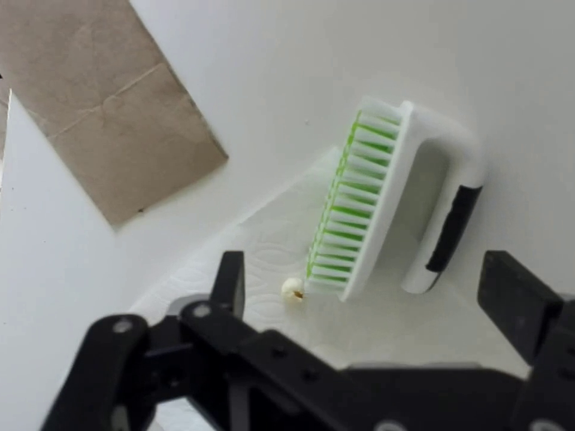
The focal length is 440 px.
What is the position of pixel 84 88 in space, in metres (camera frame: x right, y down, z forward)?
(-0.121, -0.076, 0.260)

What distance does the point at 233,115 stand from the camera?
242mm

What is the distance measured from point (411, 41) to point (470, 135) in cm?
5.2

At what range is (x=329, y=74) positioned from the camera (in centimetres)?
21.8

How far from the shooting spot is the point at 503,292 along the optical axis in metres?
0.15

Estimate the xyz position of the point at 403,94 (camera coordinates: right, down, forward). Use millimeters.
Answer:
(56, -58, 212)

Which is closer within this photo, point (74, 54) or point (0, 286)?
point (74, 54)

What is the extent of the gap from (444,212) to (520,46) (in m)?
0.08

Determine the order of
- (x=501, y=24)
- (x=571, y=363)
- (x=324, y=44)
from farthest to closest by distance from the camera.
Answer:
(x=324, y=44)
(x=501, y=24)
(x=571, y=363)

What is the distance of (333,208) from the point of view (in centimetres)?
21.9

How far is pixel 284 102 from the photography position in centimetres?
23.0

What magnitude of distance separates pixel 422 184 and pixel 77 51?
206mm

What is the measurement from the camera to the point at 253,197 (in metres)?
0.26

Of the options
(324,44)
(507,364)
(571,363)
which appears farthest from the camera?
(507,364)

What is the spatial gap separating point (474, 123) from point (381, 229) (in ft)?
0.22

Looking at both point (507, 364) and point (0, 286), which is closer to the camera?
point (507, 364)

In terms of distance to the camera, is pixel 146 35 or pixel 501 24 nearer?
pixel 501 24

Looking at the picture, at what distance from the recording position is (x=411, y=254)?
9.66 inches

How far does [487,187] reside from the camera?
0.22 meters

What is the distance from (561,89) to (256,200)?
6.27 inches

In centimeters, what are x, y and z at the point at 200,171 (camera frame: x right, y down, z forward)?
(-5.2, -2.6, 26.2)

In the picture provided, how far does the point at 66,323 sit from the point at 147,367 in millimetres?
305

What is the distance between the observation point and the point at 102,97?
0.849ft
